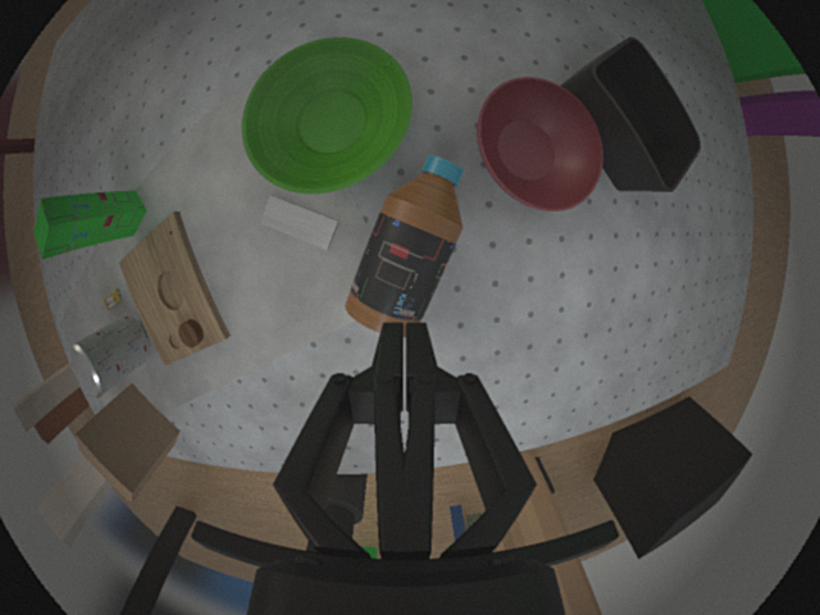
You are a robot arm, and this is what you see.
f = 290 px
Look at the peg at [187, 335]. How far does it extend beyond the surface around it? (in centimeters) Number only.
1.3
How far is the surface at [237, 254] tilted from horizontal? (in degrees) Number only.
0
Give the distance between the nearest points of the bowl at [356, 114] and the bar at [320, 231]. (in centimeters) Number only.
3.6
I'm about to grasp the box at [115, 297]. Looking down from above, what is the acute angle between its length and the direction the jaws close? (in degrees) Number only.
15
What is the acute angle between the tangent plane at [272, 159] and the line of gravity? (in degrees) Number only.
43
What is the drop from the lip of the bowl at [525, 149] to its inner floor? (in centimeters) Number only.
4.0
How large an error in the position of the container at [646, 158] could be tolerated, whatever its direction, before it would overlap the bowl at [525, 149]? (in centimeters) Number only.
0.5
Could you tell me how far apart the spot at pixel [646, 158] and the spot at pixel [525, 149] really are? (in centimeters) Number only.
11.4
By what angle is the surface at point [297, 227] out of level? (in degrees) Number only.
0
